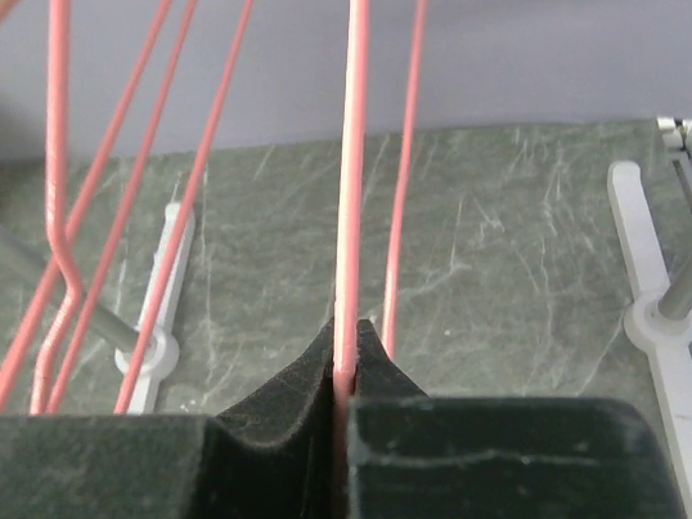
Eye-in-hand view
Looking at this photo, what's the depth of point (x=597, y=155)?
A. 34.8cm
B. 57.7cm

B

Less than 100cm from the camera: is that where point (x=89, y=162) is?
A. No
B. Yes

B

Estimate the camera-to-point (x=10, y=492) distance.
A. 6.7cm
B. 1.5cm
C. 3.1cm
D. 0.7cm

C

